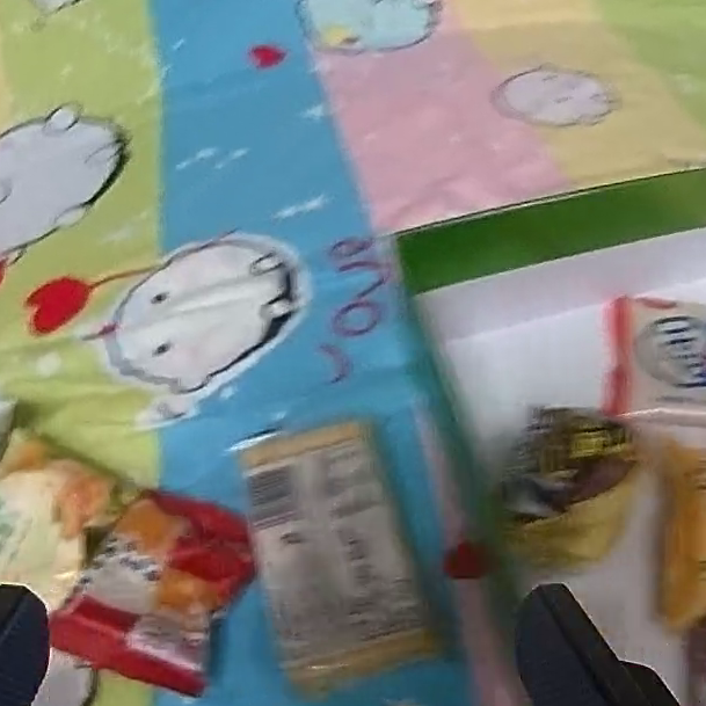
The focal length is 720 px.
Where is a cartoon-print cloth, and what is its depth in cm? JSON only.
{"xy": [174, 71], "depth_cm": 50.3}
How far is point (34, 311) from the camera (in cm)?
38.6
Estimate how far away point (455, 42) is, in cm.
47.9
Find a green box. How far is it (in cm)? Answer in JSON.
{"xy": [582, 212], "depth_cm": 26.9}
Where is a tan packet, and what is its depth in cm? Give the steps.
Pixel: (337, 548)
Endpoints: (256, 576), (403, 530)
Size in pixels = √((403 - 256)² + (576 - 530)²) = 154 px
Actual size ≈ 5.6 cm
Depth = focal length · actual size / size in pixels = 720 · 5.6 / 154 = 26.2 cm
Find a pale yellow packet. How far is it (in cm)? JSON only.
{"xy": [23, 523], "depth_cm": 27.3}
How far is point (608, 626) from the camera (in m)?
0.225
